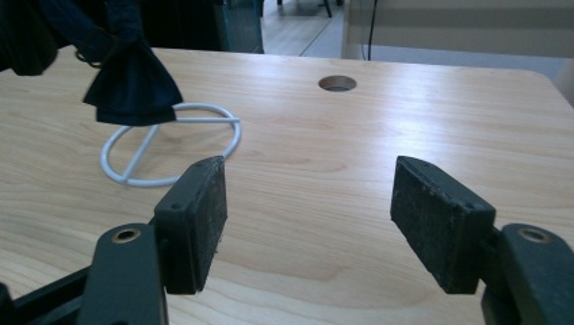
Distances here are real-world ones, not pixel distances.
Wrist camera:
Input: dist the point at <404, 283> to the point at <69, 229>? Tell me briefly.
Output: Looks like 239 mm.
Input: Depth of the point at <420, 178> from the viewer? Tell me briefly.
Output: Looks like 85 mm.
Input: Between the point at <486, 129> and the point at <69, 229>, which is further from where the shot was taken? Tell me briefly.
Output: The point at <486, 129>, I'd say.
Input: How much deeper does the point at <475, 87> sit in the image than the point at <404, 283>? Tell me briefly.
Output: by 178 mm
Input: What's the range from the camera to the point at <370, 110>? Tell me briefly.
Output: It's about 327 mm away.
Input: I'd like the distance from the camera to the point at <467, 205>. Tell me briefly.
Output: 69 mm, roughly.
